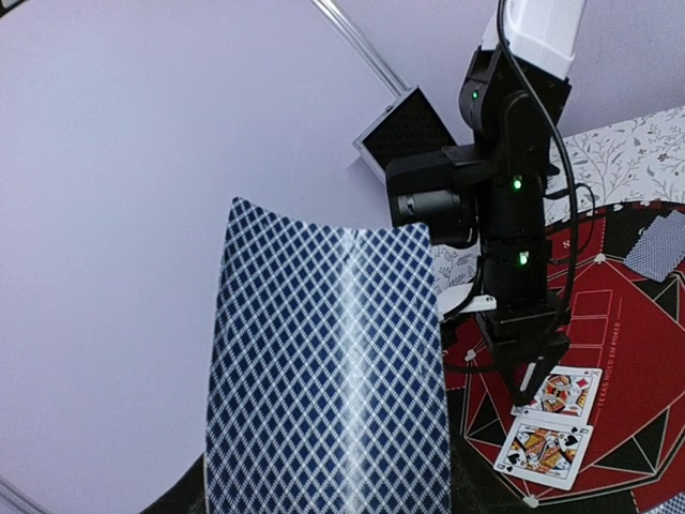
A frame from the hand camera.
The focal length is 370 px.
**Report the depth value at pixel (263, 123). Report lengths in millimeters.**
674 mm

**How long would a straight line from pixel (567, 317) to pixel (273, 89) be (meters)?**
0.665 m

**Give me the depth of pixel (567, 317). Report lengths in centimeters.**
24.5 cm

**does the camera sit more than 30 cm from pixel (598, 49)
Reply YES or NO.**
YES

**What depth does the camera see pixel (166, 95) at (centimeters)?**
57.8 cm

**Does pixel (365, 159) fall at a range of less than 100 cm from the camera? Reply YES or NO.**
YES

